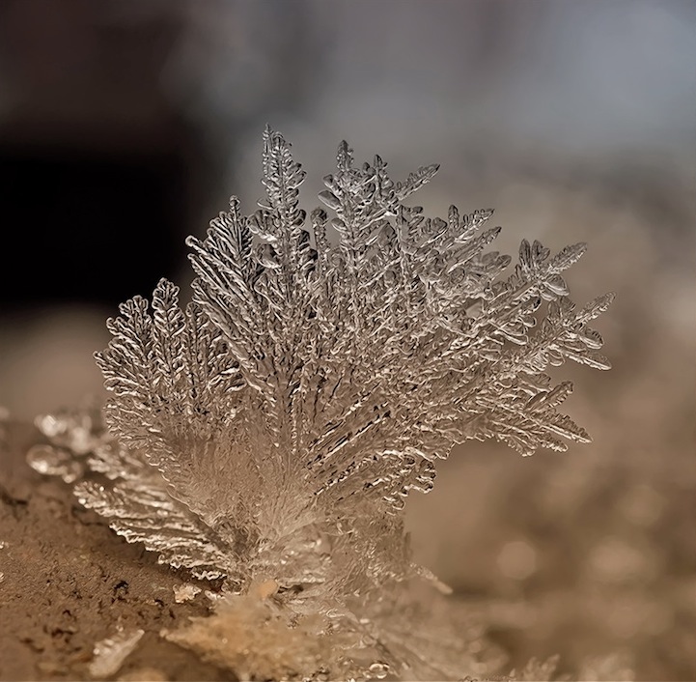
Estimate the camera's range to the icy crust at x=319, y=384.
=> Close to 0.031 m.
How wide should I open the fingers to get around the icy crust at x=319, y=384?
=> That'd be about 0.015 m.
